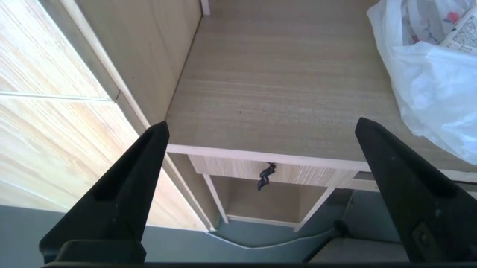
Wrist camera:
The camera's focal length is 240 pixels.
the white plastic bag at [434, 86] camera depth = 0.322 metres
